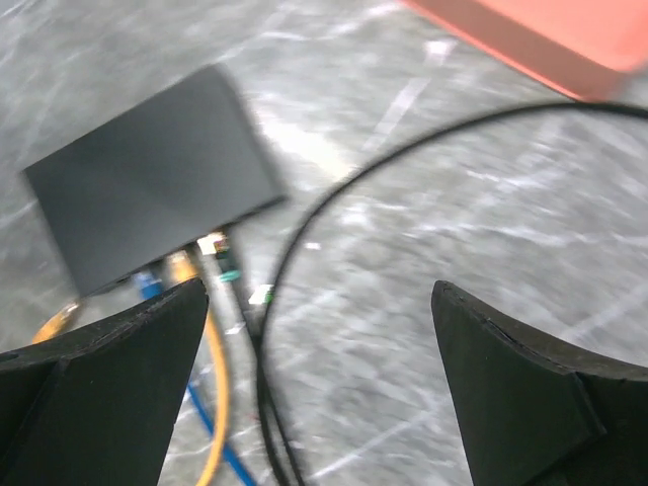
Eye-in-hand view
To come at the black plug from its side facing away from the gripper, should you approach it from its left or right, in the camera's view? left
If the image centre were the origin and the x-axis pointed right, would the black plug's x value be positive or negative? negative
